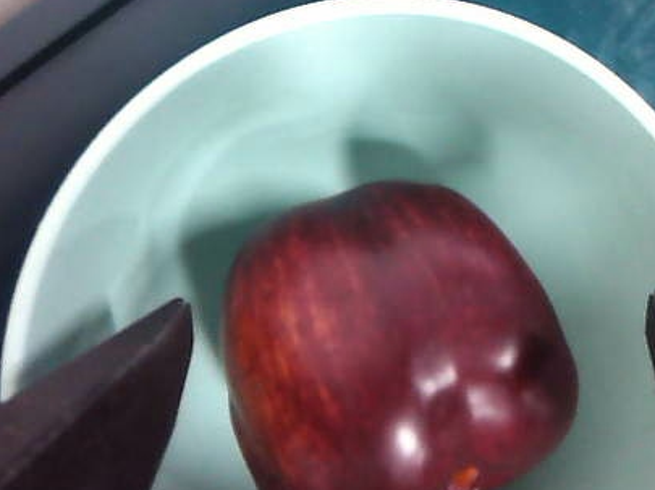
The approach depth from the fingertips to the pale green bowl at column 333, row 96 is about 2 inches.
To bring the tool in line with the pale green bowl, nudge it left.
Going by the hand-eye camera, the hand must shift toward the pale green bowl up.
